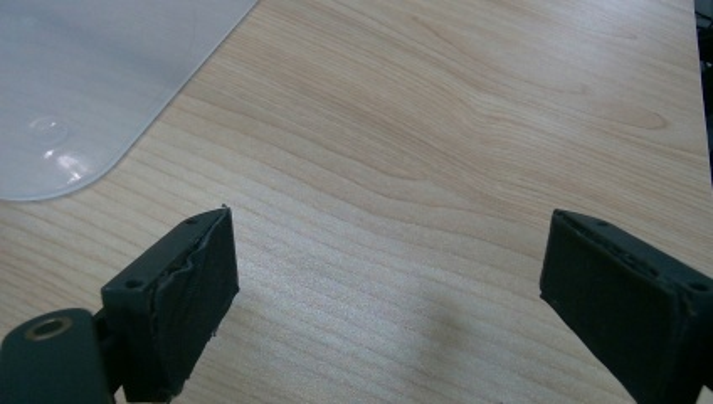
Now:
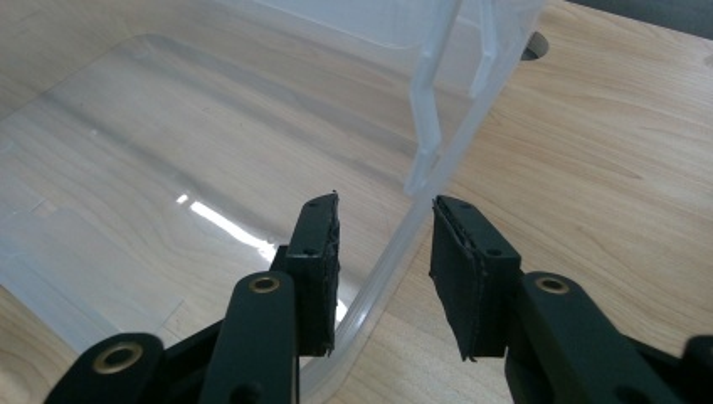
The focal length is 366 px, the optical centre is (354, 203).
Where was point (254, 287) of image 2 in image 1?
on the gripper
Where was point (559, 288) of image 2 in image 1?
on the gripper
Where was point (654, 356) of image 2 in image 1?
on the gripper
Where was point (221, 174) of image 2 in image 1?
out of view
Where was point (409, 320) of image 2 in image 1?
[212, 101]
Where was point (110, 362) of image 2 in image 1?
on the gripper
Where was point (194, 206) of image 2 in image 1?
out of view
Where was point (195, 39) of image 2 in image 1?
out of view
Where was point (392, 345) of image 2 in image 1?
[188, 125]
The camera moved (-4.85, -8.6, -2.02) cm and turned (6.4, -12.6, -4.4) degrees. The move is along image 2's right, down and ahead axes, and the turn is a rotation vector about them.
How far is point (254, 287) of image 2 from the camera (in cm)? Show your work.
Same point in image 1: it moves with the camera, so can't triangulate
Depth by eye ≈ 7.1 cm
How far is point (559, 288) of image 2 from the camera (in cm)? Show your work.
Same point in image 1: it moves with the camera, so can't triangulate
Depth by eye ≈ 6.9 cm
